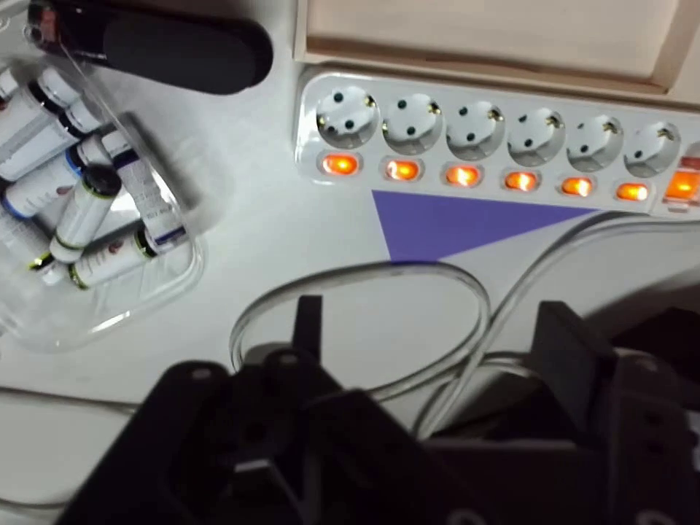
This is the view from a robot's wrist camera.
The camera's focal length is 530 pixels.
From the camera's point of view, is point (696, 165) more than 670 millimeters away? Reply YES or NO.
NO
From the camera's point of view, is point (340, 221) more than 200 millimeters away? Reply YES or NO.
YES
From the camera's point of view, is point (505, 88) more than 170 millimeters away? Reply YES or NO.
YES
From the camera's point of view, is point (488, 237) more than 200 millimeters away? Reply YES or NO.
YES
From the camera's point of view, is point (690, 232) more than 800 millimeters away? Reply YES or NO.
NO
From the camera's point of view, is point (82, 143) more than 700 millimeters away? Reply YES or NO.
NO
